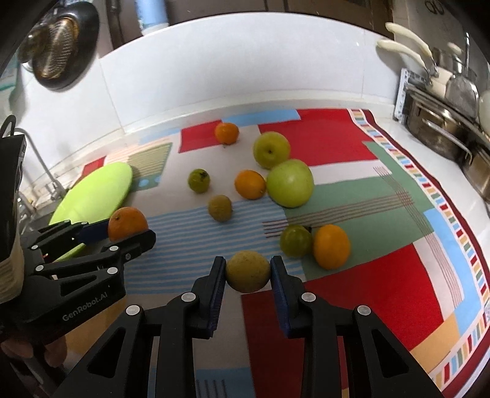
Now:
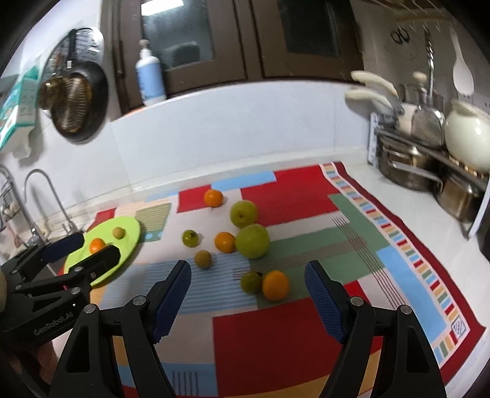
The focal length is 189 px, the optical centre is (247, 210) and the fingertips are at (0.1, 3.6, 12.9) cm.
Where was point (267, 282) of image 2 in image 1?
[321, 240]
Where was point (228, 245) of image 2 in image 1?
[257, 187]
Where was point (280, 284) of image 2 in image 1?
[339, 243]
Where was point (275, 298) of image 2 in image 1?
[332, 264]
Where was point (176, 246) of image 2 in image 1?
[179, 193]
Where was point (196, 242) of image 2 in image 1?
[207, 186]
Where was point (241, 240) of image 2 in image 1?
[277, 180]
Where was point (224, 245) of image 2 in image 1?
[251, 189]
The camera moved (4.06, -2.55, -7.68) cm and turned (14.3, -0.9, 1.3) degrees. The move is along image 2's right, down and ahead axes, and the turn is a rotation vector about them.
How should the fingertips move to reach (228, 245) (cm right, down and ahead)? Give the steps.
In image 1: (257, 187)
Lens distortion: small
With the camera's turn undone = (257, 187) rotated by (-14.3, 0.9, -1.3) degrees = (260, 234)
Parallax in x = 260 - 228 = 32 px
Pixels from centre = 260 - 247 = 13 px
Depth = (focal length * move right - pixels from centre * move ahead) / parallax = (189 * 4.06 - 13 * (-7.68)) / 32 = (767.34 - (-99.84)) / 32 = 867.18 / 32 = 27.1 cm
Right of the camera = (x - centre x) * depth / focal length = (228 - 247) * 27.1 / 189 = -2.7 cm
Down from the camera = (y - centre y) * depth / focal length = (245 - 210) * 27.1 / 189 = 5.0 cm
From the fingertips = (right, down, depth) - fingertips = (-2.7, 5.0, 27.1) - (0.1, 3.6, 12.9) = (-2.8, 1.4, 14.2) cm
Between the fingers? no
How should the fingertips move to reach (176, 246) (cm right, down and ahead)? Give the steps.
In image 1: (179, 193)
Lens distortion: small
With the camera's turn undone = (179, 193) rotated by (-14.3, 0.9, -1.3) degrees = (182, 242)
Parallax in x = 182 - 176 = 6 px, too small to triangulate
Depth: about 31.6 cm
Right of the camera: about -12.7 cm
Down from the camera: about 6.5 cm
From the fingertips = (right, down, depth) - fingertips = (-12.7, 6.5, 31.6) - (0.1, 3.6, 12.9) = (-12.8, 2.9, 18.7) cm
Between the fingers? no
